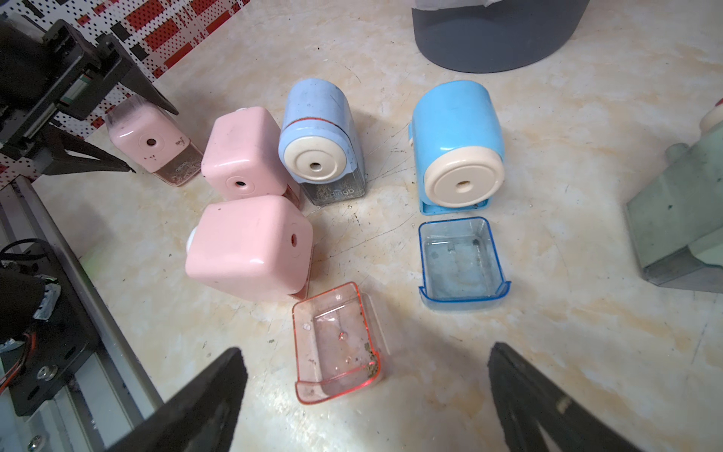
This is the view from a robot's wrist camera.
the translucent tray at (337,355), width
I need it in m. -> 0.060 m
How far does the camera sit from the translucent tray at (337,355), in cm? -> 19.2 cm
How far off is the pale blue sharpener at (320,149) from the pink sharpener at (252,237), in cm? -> 7.5 cm
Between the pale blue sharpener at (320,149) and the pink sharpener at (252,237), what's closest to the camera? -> The pink sharpener
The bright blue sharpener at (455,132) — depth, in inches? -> 6.2 in
